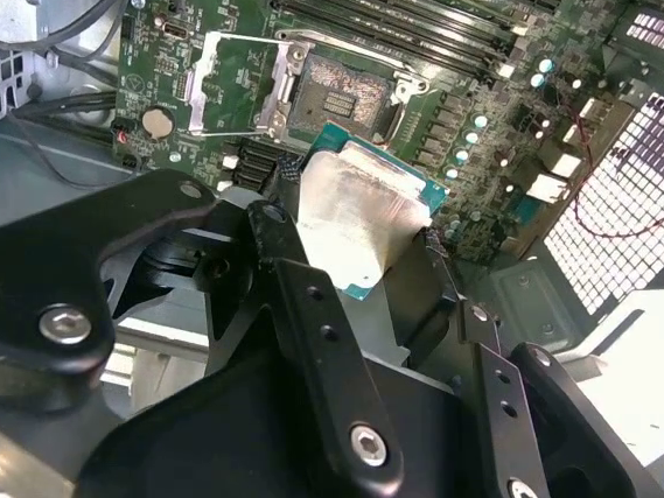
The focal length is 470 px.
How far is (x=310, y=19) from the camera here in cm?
27.5

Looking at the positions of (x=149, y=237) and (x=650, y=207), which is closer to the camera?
(x=149, y=237)

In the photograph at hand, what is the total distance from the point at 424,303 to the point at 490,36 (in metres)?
0.219

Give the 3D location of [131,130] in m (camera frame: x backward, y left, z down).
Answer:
(-0.313, 0.138, -0.082)

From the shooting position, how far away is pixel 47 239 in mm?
72

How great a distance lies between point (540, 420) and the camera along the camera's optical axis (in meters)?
0.104

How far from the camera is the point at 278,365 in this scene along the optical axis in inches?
3.03

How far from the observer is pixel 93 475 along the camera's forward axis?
0.173ft

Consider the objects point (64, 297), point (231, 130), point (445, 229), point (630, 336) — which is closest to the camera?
point (64, 297)

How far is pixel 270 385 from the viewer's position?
0.239ft

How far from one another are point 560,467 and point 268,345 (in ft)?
0.218

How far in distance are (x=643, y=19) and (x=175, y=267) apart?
0.290 metres

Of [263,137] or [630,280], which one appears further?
[263,137]

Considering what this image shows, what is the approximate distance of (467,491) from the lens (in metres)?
0.070

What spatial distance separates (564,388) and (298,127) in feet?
0.816

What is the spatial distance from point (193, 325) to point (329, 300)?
16.1 cm

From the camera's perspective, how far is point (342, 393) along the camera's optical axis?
0.222ft

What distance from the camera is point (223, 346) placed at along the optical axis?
0.100 metres

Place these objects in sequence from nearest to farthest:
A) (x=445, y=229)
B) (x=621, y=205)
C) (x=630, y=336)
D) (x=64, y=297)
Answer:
(x=64, y=297) < (x=630, y=336) < (x=621, y=205) < (x=445, y=229)

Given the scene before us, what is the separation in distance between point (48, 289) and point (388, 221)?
0.099 meters

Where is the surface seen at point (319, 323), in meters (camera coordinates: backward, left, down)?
(-0.079, 0.002, 0.013)

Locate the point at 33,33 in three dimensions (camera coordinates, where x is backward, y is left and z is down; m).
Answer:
(-0.205, 0.137, -0.099)
